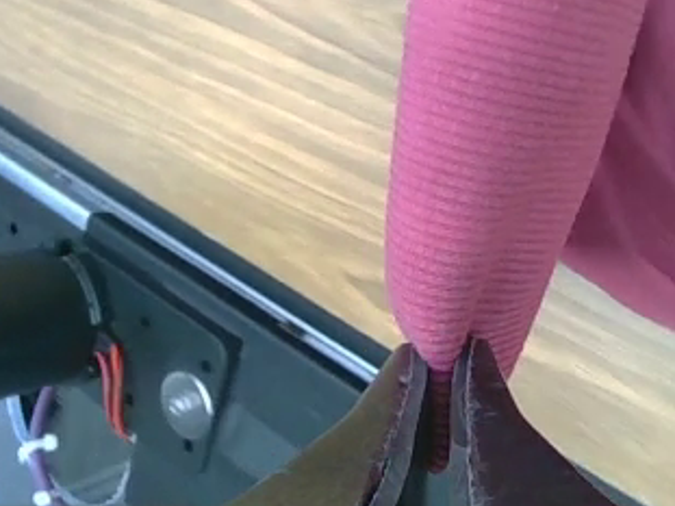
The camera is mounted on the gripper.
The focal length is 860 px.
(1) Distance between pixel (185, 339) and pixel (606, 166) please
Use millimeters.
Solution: ~203 mm.
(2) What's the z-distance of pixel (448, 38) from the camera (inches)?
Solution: ~5.2 in.
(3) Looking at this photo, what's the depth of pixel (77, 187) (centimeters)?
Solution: ~41.6 cm.
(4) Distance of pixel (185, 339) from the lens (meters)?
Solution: ~0.376 m.
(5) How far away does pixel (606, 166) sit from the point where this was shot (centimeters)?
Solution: ~24.5 cm.
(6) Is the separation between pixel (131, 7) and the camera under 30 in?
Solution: Yes.
